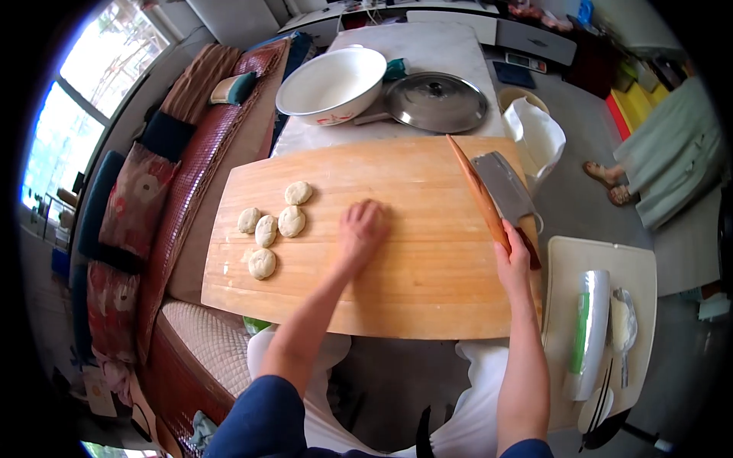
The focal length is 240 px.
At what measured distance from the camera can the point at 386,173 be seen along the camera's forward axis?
1.855 ft

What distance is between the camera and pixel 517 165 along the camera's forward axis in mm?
495

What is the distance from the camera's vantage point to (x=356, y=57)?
623 millimetres

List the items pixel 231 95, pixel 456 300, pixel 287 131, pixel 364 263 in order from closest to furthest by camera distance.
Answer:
pixel 456 300, pixel 364 263, pixel 287 131, pixel 231 95

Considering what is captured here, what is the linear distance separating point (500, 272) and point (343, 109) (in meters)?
0.580

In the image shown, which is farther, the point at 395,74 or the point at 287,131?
the point at 287,131

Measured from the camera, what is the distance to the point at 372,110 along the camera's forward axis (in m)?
0.631

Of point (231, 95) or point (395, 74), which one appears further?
point (231, 95)

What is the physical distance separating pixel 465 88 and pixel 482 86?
79 millimetres

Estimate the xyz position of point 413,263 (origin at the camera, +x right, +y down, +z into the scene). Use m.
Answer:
(0.070, 0.049, 0.479)

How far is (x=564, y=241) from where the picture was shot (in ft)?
1.438

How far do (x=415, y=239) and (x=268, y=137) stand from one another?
1051 mm

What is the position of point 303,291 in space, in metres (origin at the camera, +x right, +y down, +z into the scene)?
(-0.176, 0.121, 0.518)

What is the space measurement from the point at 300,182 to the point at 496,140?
538 mm

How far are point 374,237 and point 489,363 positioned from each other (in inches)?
14.76

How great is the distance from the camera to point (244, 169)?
2.310 feet

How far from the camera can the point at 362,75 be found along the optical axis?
2.160 feet

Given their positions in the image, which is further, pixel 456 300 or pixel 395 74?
pixel 395 74

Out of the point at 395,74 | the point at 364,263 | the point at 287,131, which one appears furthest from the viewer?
the point at 287,131

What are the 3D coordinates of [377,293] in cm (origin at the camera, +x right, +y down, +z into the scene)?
(-0.4, 11.1, 47.2)

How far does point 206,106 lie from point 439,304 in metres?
1.771

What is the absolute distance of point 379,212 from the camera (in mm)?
529

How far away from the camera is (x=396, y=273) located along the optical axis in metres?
0.479
